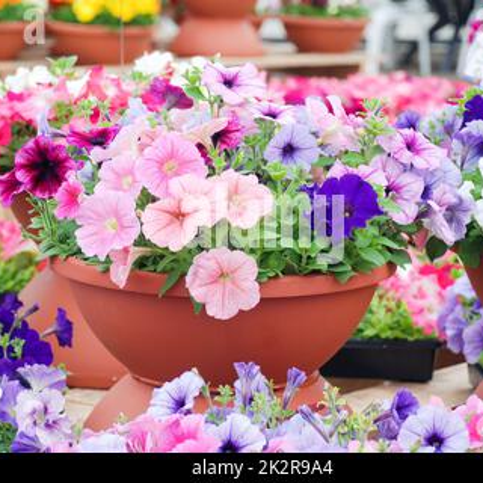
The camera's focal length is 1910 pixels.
Would a 3 feet slot accommodate the potted petunia plant at (228,227) widthwise? Yes or no? Answer: Yes.
Let me check the distance from the potted petunia plant at (228,227) to the pot base at (142,391). I need it in feet. Just the number. Answer: 0.9
Quick check: the pink petunia flower at (224,283) wider than 0.1 feet? Yes or no? Answer: Yes.
How long is it, the clay flower pot rim at (181,292)? I need it in feet. Just the number. Answer: 1.1
